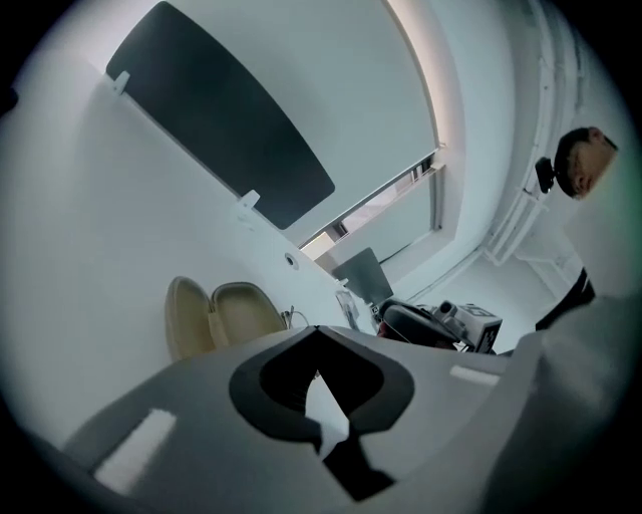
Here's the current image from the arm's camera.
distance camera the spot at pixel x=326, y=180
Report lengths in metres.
0.437
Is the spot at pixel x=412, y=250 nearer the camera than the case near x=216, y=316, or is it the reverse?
case near x=216, y=316
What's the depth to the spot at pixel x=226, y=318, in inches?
6.8
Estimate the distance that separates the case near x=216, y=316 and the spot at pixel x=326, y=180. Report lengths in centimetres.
44.0
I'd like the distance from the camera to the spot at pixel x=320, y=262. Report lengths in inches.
41.3
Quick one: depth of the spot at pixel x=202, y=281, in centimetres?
18.6
